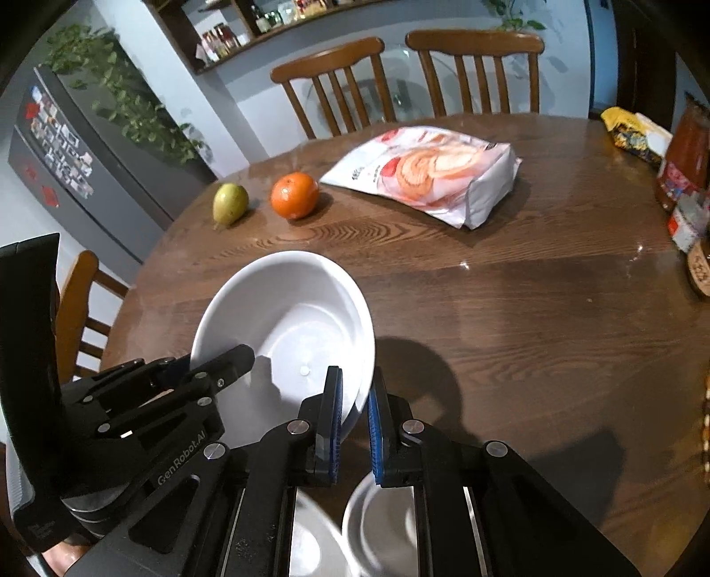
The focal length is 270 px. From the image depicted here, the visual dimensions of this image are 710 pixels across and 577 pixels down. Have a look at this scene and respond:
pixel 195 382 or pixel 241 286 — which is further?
pixel 241 286

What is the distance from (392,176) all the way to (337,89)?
860 millimetres

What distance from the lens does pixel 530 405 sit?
5.88 inches

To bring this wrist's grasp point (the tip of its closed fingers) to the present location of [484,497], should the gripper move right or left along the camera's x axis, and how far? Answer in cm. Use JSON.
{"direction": "right", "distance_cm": 3.5}

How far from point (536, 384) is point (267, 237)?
0.325 meters

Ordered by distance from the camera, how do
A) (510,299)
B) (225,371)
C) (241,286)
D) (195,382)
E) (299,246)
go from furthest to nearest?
(299,246) → (510,299) → (241,286) → (225,371) → (195,382)

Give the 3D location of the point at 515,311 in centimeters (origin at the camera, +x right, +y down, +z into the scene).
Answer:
(12.6, 0.6, 18.5)

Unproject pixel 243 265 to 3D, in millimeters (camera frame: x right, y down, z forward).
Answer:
(-135, -48, 317)

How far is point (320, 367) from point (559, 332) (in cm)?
17.7

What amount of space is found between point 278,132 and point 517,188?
1268 mm

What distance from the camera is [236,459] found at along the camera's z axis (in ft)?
0.218

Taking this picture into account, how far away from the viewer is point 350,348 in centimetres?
14.8

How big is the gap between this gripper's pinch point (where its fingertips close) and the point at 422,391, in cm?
7.5

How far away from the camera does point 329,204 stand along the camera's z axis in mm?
320

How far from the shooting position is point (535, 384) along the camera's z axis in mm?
154

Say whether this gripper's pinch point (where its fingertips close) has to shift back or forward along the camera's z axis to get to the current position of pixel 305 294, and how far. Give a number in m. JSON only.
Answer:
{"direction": "forward", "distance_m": 0.033}

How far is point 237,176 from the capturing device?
481 mm

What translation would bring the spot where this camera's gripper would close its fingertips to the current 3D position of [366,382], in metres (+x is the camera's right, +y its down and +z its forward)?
(0.004, -0.006, -0.025)

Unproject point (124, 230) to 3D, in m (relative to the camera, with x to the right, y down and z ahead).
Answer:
(-1.078, -0.351, 0.925)

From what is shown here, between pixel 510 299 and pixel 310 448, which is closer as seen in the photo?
pixel 310 448

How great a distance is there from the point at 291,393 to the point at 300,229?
0.212 m

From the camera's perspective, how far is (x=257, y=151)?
1177 millimetres

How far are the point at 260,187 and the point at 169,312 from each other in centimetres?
24.9

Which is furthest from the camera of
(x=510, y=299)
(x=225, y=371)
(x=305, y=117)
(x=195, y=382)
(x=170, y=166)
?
(x=170, y=166)

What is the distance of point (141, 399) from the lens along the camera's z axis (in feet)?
0.390

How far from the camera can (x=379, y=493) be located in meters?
0.117

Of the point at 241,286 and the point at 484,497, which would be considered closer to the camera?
the point at 484,497
